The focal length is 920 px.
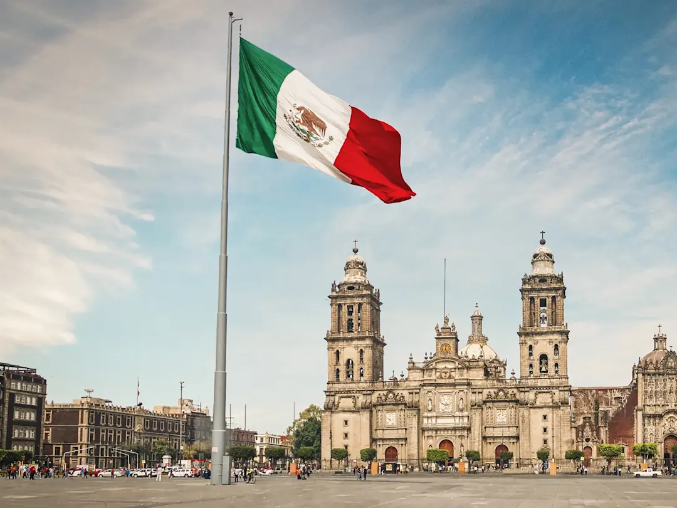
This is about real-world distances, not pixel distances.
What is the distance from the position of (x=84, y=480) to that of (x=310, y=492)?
26.9 meters

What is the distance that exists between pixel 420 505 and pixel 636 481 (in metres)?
43.0

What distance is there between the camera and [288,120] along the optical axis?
2164cm

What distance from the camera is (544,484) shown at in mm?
59625

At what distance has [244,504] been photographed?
66.4 ft

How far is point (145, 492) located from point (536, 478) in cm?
5300

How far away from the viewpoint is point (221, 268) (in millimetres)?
20672

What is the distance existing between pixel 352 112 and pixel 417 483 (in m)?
39.4

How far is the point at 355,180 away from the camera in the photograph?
2155cm

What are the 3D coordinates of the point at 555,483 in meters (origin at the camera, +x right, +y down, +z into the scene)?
(14.58, 15.46, 61.91)

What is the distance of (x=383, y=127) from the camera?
22.1 metres

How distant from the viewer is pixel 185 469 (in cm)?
7981

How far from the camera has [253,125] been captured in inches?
856

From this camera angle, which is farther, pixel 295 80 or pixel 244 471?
pixel 244 471

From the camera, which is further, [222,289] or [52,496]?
[52,496]

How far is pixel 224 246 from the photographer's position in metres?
20.8

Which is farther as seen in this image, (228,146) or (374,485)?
(374,485)

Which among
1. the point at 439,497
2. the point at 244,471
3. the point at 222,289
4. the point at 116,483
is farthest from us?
the point at 244,471

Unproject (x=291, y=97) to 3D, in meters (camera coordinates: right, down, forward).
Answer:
(-1.11, -3.68, 21.66)

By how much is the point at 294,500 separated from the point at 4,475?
181 feet

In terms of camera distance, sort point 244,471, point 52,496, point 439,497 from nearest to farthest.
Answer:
point 52,496 < point 439,497 < point 244,471

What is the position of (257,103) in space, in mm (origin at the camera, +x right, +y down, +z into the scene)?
(-1906, -3553, 21766)

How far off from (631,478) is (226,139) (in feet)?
225
